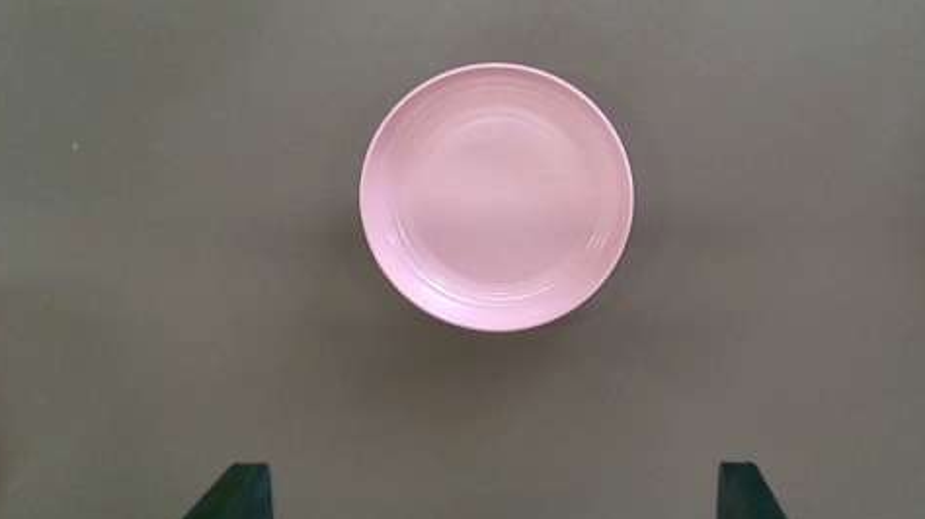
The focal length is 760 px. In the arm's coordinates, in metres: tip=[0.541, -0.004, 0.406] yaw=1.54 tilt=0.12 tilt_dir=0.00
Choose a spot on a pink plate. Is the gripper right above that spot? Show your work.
Pink plate: at (496, 186)
Spot straight below the gripper: (528, 166)
Error right in the picture ≈ -0.025 m
Error up in the picture ≈ -0.014 m
Picture right, in the arm's axes = (cos(yaw), sin(yaw)) = (cos(1.54), sin(1.54)) = (0.031, 1.000)
Picture up, in the arm's axes = (-sin(yaw), cos(yaw)) = (-1.000, 0.031)
Move = error right · picture right + error up · picture up = -0.025 · (0.031, 1.000) + (-0.014) · (-1.000, 0.031) = (0.013, -0.025) m
Goal = tip + move = (0.541, -0.004) + (0.013, -0.025) = (0.554, -0.029) m
Length of the move = √(0.013² + (-0.025)²) = 0.028 m
Lined up (within 0.02 m)? 0.028 ≥ 0.02, so no
